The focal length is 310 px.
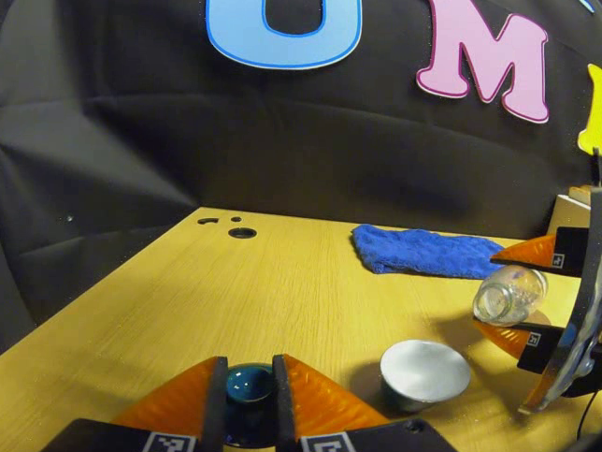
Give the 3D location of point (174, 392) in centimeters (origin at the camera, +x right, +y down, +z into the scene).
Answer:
(-4.7, 7.7, 9.6)

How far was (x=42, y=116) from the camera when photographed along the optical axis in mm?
426

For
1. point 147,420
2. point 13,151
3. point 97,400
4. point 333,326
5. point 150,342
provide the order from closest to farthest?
1. point 147,420
2. point 97,400
3. point 150,342
4. point 333,326
5. point 13,151

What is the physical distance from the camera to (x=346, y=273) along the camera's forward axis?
0.466m

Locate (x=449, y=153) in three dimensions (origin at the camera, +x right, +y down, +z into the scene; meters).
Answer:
(0.320, -0.167, 0.565)

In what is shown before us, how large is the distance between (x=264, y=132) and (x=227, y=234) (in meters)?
0.241

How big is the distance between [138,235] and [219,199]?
23.9 cm

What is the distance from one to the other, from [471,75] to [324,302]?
573mm

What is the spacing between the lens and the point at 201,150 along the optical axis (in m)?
0.584

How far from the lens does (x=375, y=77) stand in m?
0.502

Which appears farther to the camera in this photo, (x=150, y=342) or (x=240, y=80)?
(x=240, y=80)

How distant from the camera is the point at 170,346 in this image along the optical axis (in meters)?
0.255

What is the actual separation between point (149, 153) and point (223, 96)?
22.3 cm

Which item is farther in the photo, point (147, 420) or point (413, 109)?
point (413, 109)

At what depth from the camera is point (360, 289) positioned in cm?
42.2

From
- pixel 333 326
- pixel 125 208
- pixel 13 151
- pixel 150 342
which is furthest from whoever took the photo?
pixel 125 208

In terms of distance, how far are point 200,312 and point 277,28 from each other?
22.05 inches

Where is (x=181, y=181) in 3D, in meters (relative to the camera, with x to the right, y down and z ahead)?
(-0.264, -0.115, 0.622)

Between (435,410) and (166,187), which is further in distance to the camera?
(166,187)

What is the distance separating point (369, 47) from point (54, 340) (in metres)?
0.704

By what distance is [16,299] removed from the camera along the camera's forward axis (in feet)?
1.374

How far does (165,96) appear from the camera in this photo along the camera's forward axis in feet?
1.709

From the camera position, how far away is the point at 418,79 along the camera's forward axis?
0.496 m
